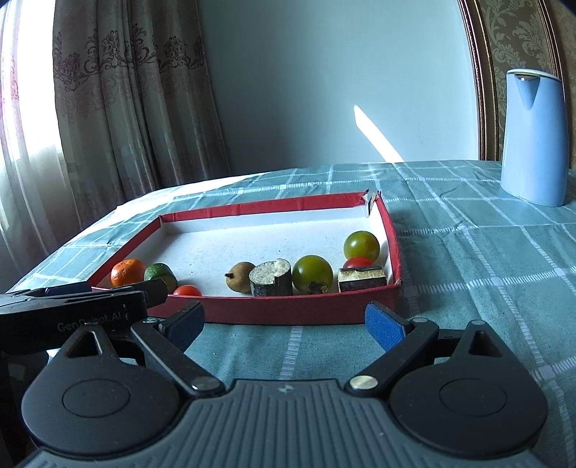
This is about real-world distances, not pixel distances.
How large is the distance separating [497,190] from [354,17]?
92.6 centimetres

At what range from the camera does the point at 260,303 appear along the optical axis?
0.607 feet

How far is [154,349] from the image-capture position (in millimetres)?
68

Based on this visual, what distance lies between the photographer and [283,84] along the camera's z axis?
1071 millimetres

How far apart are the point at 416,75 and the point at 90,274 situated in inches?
45.28

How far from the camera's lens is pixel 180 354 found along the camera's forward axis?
6.7 cm

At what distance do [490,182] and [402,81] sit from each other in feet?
2.206

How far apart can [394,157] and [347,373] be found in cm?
104.1

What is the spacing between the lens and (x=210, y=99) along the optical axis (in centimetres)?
122.7

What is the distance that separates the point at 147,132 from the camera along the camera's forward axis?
0.962 meters

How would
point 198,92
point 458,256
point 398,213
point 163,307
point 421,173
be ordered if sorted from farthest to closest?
point 198,92
point 421,173
point 398,213
point 458,256
point 163,307

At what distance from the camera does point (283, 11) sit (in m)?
0.892

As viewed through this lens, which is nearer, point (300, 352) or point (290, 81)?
point (300, 352)

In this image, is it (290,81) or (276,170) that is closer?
(290,81)

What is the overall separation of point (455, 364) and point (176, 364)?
7.5cm

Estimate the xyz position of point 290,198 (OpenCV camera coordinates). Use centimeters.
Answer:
(0.7, -5.4, 35.2)

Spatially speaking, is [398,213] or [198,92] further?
[198,92]

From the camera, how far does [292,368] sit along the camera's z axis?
16.4 cm

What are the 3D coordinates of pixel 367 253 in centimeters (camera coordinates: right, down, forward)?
(7.4, 1.2, 23.1)

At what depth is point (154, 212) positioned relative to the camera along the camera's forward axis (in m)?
0.540

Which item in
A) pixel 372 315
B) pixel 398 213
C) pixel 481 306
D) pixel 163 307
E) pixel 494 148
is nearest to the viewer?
pixel 372 315

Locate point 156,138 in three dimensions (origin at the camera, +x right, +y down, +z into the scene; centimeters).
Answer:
(-54.1, -42.7, 98.5)

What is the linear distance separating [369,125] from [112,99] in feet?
3.335
